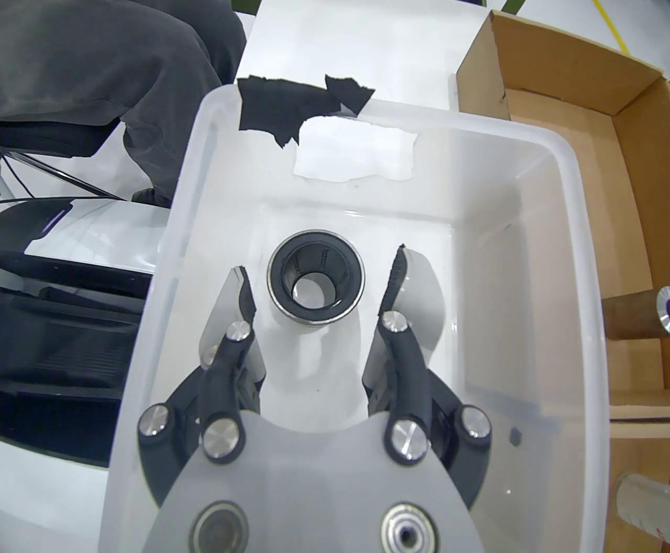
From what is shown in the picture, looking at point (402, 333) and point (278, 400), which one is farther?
point (278, 400)

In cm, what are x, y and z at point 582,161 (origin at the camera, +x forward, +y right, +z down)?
(24.1, 27.2, -11.1)

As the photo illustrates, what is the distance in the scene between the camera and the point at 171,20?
0.991ft

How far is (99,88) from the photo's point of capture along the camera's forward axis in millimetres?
311

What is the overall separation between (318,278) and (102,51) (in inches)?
15.73

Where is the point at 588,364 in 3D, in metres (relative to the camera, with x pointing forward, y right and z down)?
(0.099, 0.115, 0.044)

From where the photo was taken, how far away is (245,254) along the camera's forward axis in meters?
0.203

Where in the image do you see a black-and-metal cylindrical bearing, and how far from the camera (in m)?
(315, 281), 0.199 m

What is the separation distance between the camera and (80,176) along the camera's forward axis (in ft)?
2.601

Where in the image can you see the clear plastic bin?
(570, 173)

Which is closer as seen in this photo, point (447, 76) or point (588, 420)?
point (588, 420)

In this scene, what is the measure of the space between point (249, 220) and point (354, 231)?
8.8 centimetres

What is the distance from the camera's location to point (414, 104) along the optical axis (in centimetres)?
25.4

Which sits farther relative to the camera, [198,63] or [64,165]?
[64,165]

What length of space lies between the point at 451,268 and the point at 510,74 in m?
0.228

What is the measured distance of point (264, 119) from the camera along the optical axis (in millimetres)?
136

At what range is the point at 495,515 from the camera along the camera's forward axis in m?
0.130

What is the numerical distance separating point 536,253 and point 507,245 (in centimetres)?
2.4

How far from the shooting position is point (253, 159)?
0.550ft
